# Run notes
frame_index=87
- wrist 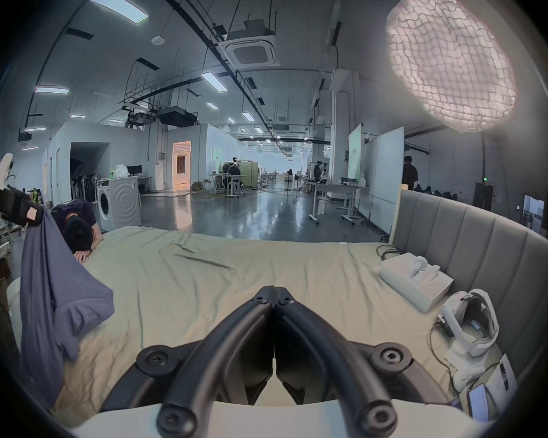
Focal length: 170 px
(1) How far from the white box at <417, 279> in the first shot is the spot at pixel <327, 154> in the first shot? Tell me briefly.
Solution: Close to 24.2 ft.
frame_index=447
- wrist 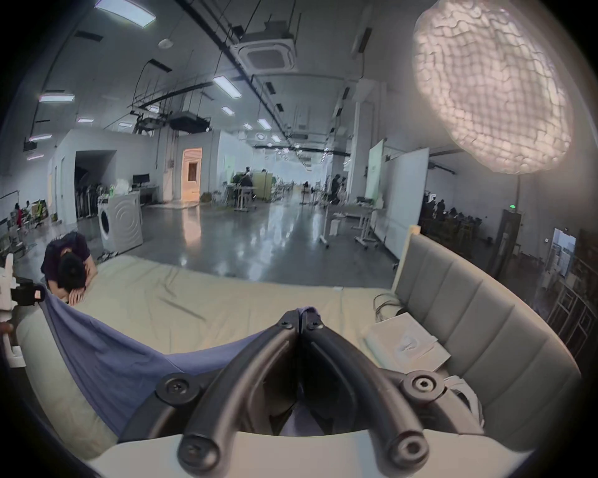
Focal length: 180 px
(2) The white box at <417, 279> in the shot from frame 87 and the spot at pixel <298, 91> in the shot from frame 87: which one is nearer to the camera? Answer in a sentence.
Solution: The white box at <417, 279> in the shot from frame 87 is nearer the lens.
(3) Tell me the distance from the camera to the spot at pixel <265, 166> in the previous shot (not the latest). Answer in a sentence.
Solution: It's roughly 23.2 ft from the lens.
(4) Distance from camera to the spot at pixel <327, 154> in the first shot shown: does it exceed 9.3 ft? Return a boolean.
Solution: true
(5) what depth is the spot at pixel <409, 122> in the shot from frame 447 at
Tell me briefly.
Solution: Roughly 15.7 ft from the viewpoint.
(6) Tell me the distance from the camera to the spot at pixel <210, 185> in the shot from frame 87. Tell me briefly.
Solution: About 21.1 ft from the camera.
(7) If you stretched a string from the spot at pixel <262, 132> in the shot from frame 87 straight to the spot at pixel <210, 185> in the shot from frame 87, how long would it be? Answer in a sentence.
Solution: It's about 11.2 ft.
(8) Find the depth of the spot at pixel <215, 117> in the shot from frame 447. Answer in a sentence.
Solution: I'd say 19.0 ft.
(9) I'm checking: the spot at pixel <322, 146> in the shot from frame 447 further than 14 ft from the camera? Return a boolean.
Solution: true
